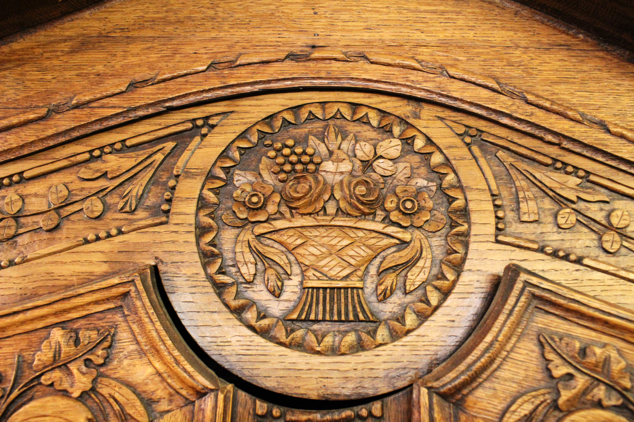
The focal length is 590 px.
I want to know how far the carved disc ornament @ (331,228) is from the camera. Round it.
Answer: ~48 centimeters
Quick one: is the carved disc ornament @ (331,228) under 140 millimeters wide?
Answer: No
